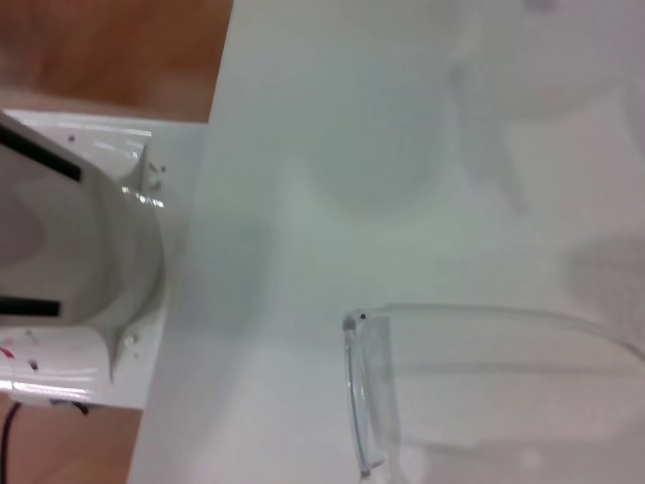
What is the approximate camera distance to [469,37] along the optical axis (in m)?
0.33

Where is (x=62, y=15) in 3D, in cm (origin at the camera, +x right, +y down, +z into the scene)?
(-52.6, -45.1, 121.8)

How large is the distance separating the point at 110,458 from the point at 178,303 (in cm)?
83.8

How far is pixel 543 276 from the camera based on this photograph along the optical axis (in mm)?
309

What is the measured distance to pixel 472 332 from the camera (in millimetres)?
308

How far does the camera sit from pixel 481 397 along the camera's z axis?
304mm

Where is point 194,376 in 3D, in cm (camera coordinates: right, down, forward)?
(-6.9, 6.7, 31.1)

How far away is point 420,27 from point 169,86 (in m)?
0.95

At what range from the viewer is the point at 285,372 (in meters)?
0.31

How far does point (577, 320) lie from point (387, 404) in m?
0.10

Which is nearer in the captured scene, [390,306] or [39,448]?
[390,306]

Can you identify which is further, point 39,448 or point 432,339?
point 39,448

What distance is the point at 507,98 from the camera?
321mm

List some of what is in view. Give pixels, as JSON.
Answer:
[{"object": "glasses", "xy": [368, 394]}]

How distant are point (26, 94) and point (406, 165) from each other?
112.6 centimetres

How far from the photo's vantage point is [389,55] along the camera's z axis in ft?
1.07

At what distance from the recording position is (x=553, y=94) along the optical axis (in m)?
0.32
